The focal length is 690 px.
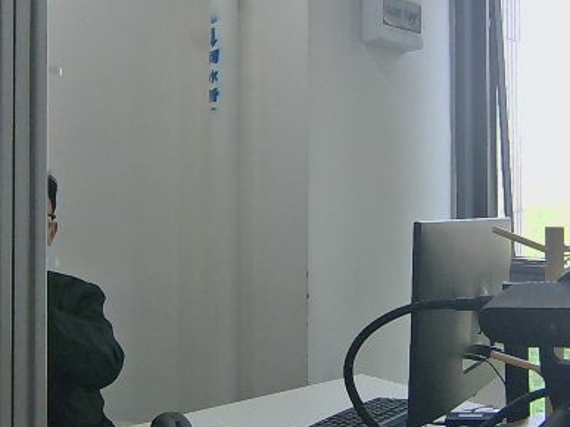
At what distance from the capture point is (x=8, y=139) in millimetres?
612

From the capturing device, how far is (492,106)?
3411mm

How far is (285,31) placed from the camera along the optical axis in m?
2.682

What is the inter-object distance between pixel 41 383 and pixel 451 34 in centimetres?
305.4

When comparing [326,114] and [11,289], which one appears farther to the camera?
[326,114]

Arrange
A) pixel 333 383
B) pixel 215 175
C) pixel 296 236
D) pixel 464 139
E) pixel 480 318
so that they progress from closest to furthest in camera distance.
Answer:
pixel 480 318 → pixel 333 383 → pixel 296 236 → pixel 215 175 → pixel 464 139

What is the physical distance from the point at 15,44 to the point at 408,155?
101.18 inches

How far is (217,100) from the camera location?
282.0 cm

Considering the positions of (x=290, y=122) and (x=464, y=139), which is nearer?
(x=290, y=122)

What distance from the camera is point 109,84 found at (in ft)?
9.293

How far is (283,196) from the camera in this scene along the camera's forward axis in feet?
8.789

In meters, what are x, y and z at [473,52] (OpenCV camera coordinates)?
(0.912, -0.781, 3.311)

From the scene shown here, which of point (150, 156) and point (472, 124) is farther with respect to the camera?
point (472, 124)

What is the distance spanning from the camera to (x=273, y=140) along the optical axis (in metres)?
2.719

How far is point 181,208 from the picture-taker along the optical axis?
3.039 m

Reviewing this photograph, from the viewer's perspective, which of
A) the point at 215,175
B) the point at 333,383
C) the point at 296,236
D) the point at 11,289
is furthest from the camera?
the point at 215,175

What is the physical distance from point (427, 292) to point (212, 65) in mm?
1981

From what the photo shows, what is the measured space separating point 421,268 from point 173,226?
2103mm

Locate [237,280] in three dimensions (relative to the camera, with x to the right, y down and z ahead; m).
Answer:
(-0.195, 0.277, 2.838)

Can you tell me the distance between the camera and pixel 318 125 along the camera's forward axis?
104.07 inches

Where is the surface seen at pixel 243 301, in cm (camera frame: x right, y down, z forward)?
(-17.0, 36.0, 282.3)

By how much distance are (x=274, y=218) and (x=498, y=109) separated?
1.410 m

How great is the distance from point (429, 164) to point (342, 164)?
61.4cm
